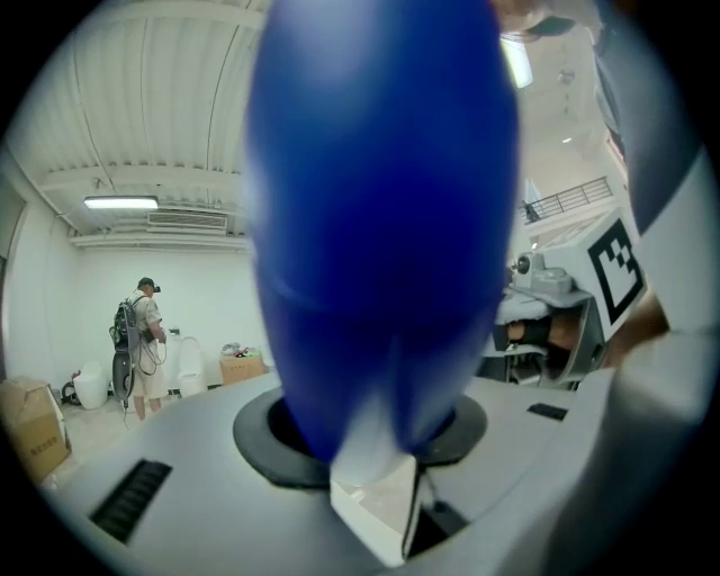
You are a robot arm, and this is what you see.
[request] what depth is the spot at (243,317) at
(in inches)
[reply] Depth: 103.1 in.
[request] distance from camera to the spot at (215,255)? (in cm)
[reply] I'd estimate 246.8 cm.
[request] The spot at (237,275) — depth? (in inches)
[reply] Looks like 105.7 in.
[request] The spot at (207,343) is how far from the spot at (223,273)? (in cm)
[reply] That's roughly 121.2 cm.
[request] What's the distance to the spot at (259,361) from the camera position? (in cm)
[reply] Depth: 200.6 cm.
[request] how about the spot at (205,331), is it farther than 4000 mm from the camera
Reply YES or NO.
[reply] NO
